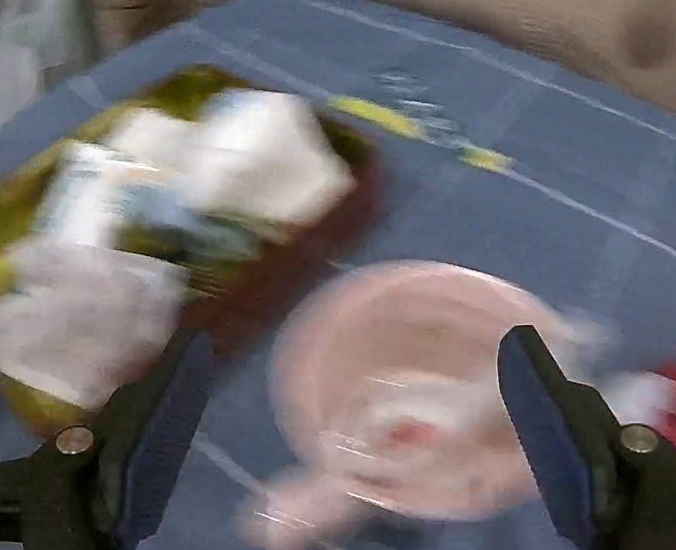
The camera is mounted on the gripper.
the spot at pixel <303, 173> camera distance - 279 millimeters
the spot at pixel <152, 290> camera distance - 248 millimeters
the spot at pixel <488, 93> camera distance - 393 millimeters
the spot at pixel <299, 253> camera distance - 263 millimeters
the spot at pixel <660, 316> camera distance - 262 millimeters
